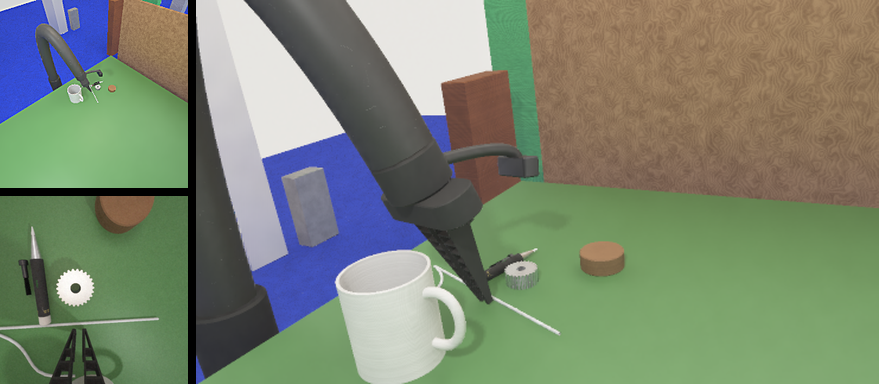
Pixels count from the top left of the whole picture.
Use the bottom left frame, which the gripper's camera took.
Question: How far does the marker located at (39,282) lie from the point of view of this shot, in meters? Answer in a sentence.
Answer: Relative to the camera, the marker located at (39,282) sits at a depth of 0.104 meters.

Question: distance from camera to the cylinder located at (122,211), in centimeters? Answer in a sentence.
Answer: The cylinder located at (122,211) appears at a camera distance of 10.3 centimeters.

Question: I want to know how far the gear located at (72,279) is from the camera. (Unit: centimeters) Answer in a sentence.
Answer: In this image, the depth of the gear located at (72,279) is roughly 10.6 centimeters.

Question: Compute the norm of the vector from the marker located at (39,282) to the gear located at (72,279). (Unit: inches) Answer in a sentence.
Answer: Measured point to point, the marker located at (39,282) and the gear located at (72,279) are 1.4 inches apart.

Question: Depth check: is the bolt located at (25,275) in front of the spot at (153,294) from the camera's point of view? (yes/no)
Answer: Yes

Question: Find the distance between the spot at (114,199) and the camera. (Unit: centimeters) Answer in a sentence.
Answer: The camera is separated from the spot at (114,199) by 10.0 centimeters.

